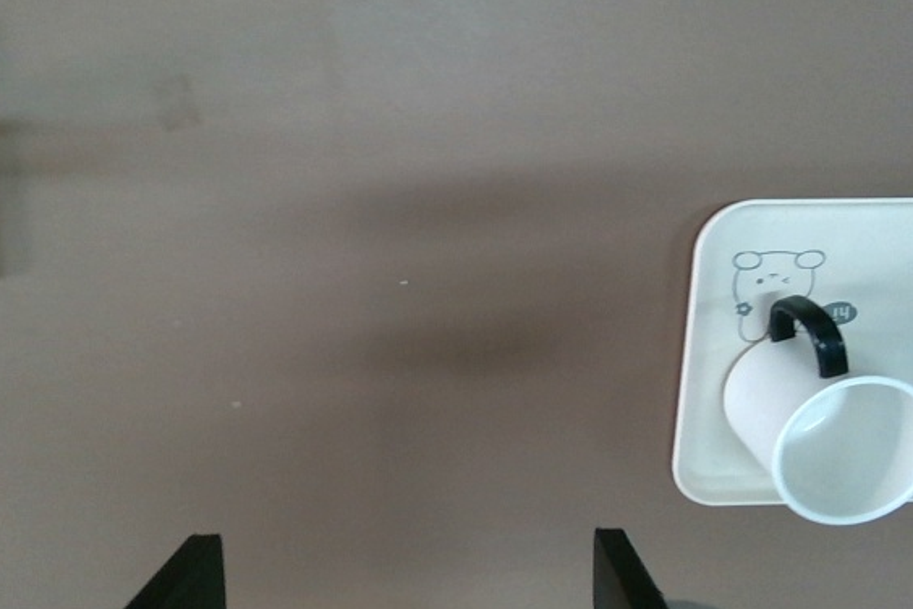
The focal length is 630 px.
- For a 200 mm opening, is the cup narrow enough? Answer yes or no.
- yes
